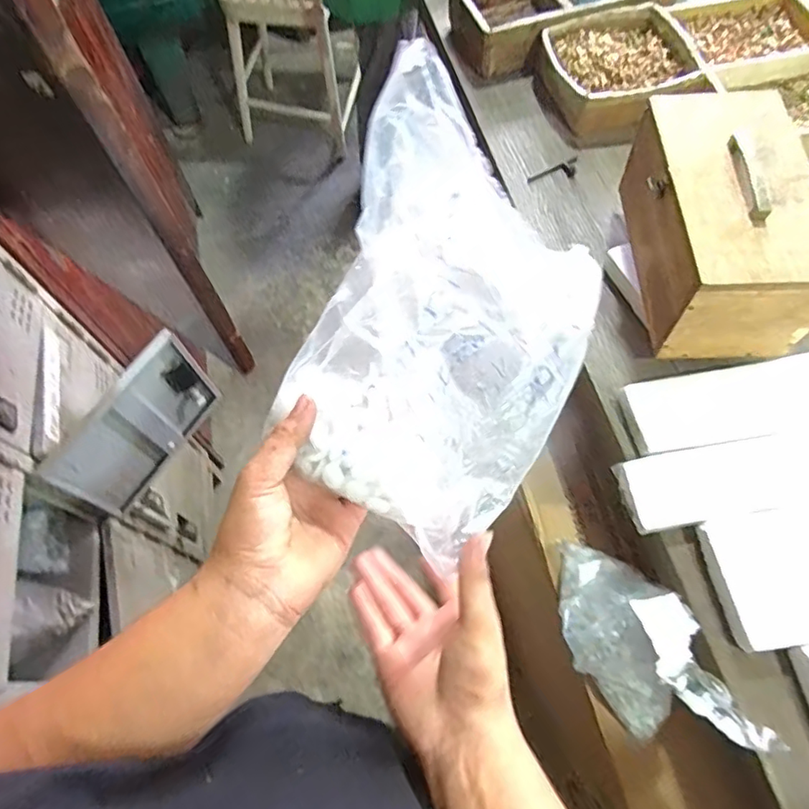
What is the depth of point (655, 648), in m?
0.65
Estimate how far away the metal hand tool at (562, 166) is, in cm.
103.0
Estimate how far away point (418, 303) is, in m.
0.35
